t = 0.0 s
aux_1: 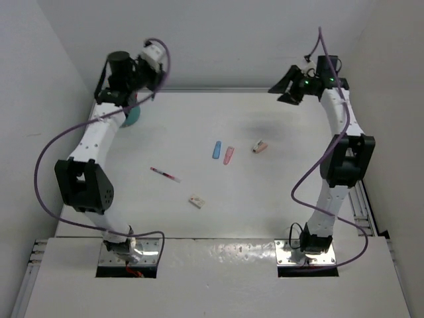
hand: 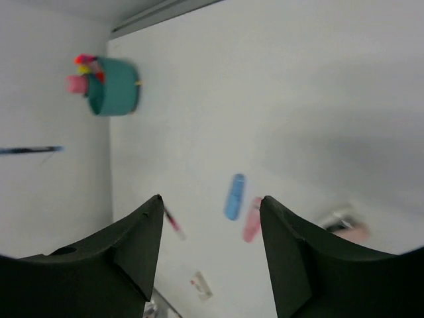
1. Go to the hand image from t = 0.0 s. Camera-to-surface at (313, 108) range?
33.9 centimetres
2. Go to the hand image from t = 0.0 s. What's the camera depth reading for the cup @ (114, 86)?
62.1 centimetres
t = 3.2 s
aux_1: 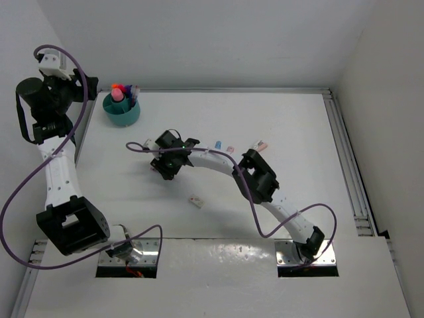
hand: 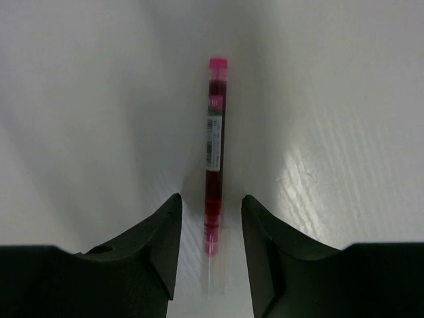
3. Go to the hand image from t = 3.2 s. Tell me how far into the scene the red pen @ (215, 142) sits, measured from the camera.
13.9 centimetres
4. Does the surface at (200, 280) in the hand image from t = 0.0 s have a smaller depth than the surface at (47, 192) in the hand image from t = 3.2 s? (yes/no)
no
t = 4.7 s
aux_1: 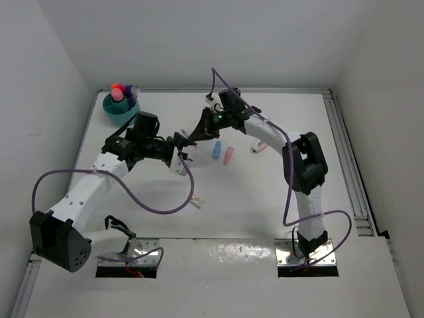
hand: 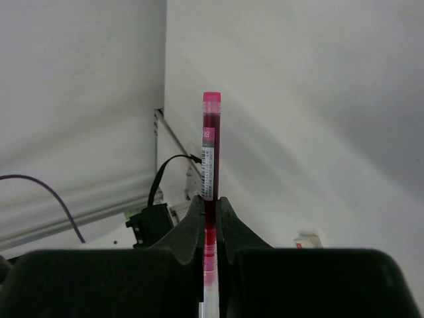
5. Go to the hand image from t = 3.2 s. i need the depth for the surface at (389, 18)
12.3 centimetres
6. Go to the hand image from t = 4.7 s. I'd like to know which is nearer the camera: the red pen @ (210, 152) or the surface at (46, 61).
the red pen @ (210, 152)
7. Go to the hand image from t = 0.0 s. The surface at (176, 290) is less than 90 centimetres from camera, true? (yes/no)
yes
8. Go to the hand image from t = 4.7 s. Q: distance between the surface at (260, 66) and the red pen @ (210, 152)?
24.1 centimetres
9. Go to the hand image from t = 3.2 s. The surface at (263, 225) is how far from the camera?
9.6 centimetres
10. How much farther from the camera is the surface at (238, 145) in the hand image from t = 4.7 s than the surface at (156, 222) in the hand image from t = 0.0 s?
29.2 centimetres
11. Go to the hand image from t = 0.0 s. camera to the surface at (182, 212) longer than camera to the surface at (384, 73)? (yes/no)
yes
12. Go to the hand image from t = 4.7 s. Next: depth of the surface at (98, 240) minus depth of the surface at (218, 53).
7.5 centimetres
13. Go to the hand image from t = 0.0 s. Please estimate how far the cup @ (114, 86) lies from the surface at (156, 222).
57.9 centimetres
